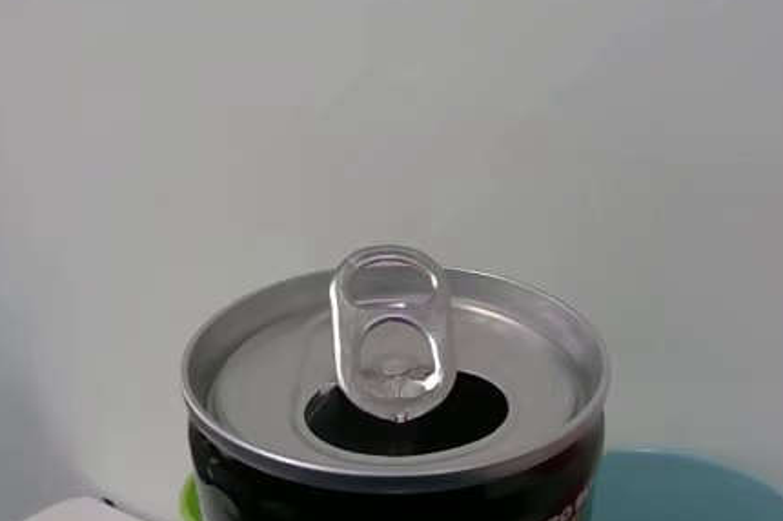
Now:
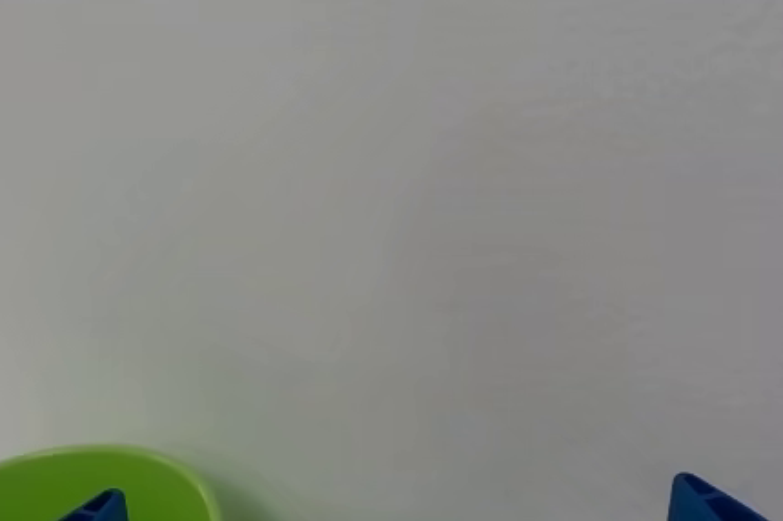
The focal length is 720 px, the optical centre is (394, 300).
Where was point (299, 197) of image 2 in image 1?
[498, 211]
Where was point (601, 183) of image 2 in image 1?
[676, 177]
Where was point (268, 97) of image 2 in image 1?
[479, 155]
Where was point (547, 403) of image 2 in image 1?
[657, 316]
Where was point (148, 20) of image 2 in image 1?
[405, 120]
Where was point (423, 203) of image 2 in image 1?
[575, 203]
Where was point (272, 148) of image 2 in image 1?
[481, 184]
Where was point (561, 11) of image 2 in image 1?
[645, 91]
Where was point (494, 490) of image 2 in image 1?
[629, 385]
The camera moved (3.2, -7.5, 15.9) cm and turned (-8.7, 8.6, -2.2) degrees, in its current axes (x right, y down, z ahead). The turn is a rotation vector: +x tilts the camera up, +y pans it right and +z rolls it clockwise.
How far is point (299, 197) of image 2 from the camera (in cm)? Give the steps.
In image 1: (498, 211)
Lens distortion: small
Corrected for the turn = (498, 211) rotated by (8.7, -8.6, 2.2) degrees = (396, 101)
Shift in x = 396 - 299 = 97 px
Pixels from centre = 396 - 394 = 2 px
Depth = (focal length * move right - pixels from centre * move ahead) / shift = (720 * 3.2 - 2 * 15.9) / 97 = (2304 - 31.8) / 97 = 2272.2 / 97 = 23.4 cm
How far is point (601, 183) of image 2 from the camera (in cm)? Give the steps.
In image 1: (676, 177)
Lens distortion: small
Corrected for the turn = (676, 177) rotated by (8.7, -8.6, 2.2) degrees = (572, 78)
Shift in y = 78 - 183 = -105 px
Pixels from centre = 78 - 300 = -222 px
Depth = (focal length * move down - pixels from centre * move ahead) / shift = (720 * (-7.5) - (-222) * 15.9) / (-105) = (-5400 - (-3529.8)) / (-105) = -1870.2 / (-105) = 17.8 cm
